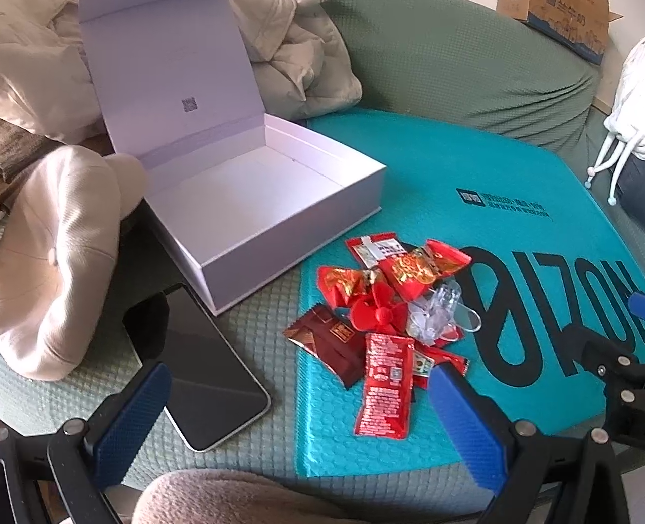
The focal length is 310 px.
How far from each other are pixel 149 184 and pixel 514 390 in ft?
1.50

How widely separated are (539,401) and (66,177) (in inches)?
17.56

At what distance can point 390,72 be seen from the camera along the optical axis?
0.55 meters

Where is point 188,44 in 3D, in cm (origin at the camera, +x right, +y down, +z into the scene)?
(-16.9, -28.9, 30.0)

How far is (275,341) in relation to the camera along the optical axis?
0.24m

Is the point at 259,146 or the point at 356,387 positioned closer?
the point at 356,387

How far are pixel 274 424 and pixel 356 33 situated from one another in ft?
2.17

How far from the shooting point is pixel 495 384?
0.21m

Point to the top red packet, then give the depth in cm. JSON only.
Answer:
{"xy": [383, 385], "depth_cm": 20.0}

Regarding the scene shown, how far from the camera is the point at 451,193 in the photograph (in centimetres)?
38.4

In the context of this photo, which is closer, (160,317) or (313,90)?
(160,317)

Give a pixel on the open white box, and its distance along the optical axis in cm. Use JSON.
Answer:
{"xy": [261, 211], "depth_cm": 33.8}

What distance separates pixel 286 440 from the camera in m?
0.19

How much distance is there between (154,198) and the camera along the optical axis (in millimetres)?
346

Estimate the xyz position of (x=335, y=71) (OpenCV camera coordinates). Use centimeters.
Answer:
(2.9, -35.3, 49.2)

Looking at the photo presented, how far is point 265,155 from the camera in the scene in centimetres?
42.1

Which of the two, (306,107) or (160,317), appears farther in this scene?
(306,107)

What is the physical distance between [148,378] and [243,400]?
135mm

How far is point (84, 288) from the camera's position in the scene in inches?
7.02
